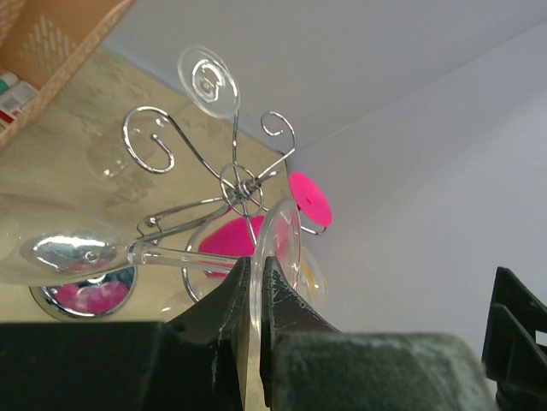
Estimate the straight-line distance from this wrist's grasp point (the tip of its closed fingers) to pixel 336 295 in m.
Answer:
0.84

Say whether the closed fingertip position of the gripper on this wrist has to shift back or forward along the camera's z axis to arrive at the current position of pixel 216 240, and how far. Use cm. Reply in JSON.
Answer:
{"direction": "forward", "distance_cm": 31.4}

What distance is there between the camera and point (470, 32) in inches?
30.42

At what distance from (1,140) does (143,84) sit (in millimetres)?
352

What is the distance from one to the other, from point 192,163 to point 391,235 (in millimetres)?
540

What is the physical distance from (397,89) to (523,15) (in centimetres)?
30.3

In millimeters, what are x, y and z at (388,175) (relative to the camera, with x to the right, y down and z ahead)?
(308, -90, 926)

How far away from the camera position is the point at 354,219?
0.96 metres

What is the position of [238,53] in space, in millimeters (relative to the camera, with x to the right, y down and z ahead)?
(-90, -349, 746)

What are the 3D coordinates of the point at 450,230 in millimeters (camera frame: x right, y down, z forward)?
(418, 54, 798)

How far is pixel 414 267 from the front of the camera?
829 millimetres

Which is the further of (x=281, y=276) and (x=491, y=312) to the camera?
(x=491, y=312)

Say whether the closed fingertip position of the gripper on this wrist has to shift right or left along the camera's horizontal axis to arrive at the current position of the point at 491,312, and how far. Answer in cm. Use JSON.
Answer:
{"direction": "right", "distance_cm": 23.0}

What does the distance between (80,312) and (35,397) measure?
19.76 inches

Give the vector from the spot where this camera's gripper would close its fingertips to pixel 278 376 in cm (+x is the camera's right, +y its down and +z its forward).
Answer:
(0.8, -0.9, -11.7)

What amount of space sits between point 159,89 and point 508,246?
2.793ft

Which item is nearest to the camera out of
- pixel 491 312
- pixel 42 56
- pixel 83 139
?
pixel 491 312

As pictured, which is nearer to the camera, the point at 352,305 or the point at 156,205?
the point at 156,205

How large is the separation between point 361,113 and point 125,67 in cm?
64.7

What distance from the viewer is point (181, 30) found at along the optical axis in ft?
2.22

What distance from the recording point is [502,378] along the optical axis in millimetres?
341

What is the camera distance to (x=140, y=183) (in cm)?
61.9

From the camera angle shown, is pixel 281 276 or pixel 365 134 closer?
pixel 281 276

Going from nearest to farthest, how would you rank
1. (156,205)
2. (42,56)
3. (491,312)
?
(491,312)
(42,56)
(156,205)

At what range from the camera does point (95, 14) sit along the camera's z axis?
0.41 m

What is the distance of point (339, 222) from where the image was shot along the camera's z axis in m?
0.99

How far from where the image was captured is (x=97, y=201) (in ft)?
1.77
